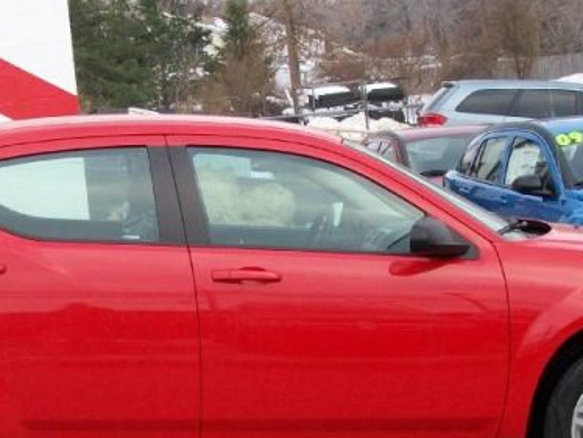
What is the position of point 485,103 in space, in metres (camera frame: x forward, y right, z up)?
(19.19, 2.90, 1.72)

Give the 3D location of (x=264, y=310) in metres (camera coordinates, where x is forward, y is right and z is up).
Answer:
(4.95, -0.11, -0.36)

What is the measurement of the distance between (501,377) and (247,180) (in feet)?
4.28

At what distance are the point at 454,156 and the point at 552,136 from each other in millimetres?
3970

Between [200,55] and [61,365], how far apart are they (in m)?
34.1

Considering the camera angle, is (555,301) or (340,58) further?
(340,58)

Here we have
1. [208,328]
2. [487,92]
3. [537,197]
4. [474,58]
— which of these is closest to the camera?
[208,328]

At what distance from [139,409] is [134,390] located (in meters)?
0.08

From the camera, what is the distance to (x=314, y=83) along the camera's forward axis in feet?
145

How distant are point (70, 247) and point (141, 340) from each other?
0.47 metres

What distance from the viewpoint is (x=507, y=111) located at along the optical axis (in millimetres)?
19030

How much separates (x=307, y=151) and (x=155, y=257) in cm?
80

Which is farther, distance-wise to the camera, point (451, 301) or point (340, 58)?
point (340, 58)

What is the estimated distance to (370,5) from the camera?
4777 cm

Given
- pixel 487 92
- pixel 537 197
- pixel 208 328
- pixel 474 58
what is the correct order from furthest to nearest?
pixel 474 58 → pixel 487 92 → pixel 537 197 → pixel 208 328

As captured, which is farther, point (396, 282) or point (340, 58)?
point (340, 58)

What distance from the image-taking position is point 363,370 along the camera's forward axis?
197 inches

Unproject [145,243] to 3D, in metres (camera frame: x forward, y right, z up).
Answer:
(5.02, -0.58, -0.10)

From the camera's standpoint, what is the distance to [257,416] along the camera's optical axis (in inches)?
196

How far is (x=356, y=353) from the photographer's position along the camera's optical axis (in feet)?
16.4

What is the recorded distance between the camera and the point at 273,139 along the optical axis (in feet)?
17.3

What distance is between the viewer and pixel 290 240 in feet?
16.8

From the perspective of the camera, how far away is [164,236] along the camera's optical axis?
5.04 m
